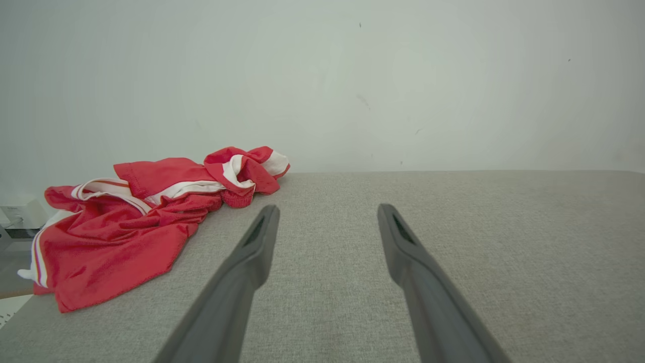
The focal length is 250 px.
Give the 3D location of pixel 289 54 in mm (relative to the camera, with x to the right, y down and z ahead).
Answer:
(-68, -271, 557)

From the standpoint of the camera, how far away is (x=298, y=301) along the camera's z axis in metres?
0.20

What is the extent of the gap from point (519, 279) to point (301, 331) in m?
0.20

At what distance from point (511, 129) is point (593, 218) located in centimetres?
45.0

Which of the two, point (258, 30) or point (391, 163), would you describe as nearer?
point (258, 30)

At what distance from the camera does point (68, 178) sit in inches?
27.22

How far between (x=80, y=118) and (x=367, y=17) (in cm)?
74.7

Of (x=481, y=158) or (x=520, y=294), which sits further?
(x=481, y=158)

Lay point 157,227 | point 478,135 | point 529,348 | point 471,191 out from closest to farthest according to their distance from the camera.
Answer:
1. point 529,348
2. point 157,227
3. point 471,191
4. point 478,135

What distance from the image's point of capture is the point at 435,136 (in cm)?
66.4

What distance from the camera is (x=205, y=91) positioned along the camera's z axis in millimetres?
590

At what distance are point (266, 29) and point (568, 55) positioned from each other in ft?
2.38

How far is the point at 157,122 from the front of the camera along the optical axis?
0.62 meters

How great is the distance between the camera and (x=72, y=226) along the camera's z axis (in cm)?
22.3

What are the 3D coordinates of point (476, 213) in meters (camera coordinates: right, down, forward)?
(0.190, 0.047, 0.296)

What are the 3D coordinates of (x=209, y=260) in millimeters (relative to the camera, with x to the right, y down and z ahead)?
(-109, 85, 244)

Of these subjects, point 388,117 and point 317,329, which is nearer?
point 317,329

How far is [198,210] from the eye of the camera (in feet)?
0.94

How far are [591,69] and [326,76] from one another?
677 mm

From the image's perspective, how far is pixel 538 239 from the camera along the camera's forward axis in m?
0.26

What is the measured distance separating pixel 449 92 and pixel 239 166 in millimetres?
553

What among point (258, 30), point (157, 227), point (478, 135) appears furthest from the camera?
point (478, 135)

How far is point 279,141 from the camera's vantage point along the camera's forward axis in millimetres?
653
